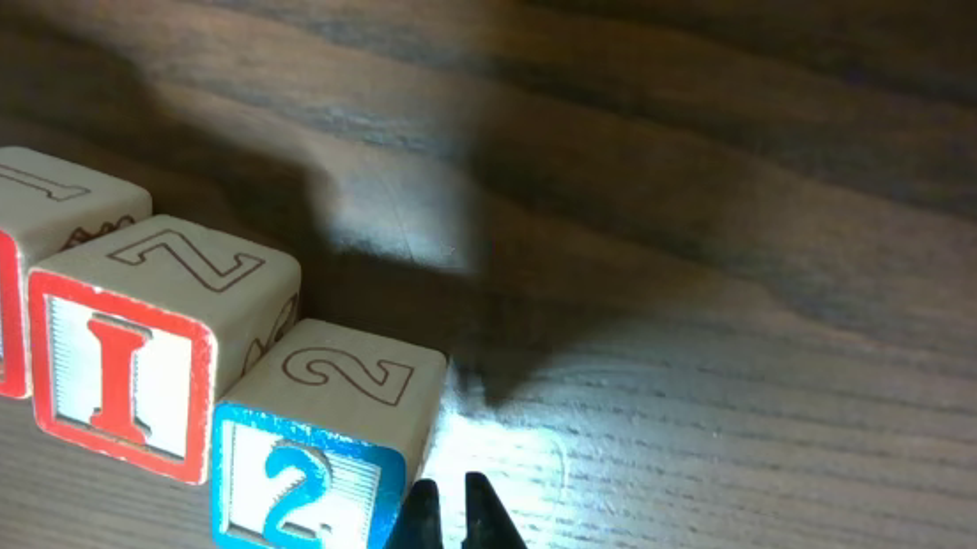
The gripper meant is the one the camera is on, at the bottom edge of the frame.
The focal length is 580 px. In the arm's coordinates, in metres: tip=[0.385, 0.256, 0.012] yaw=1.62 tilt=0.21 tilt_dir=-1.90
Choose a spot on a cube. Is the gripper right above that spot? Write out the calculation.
Cube: at (165, 301)
Spot straight below the gripper: (453, 455)
Offset right in the image ≈ -0.036 m
Offset up in the image ≈ 0.040 m
Image right, in the arm's axes = (cos(yaw), sin(yaw)) = (cos(1.62), sin(1.62)) = (-0.049, 0.999)
Image up, in the arm's axes = (-sin(yaw), cos(yaw)) = (-0.999, -0.049)
Move = offset right · image right + offset up · image up = -0.036 · (-0.049, 0.999) + 0.040 · (-0.999, -0.049) = (-0.038, -0.038) m
Goal = tip + move = (0.385, 0.256) + (-0.038, -0.038) = (0.347, 0.218) m
Distance to move = √((-0.038)² + (-0.038)²) = 0.054 m
Lined up (within 0.02 m)? 0.054 ≥ 0.02, so no
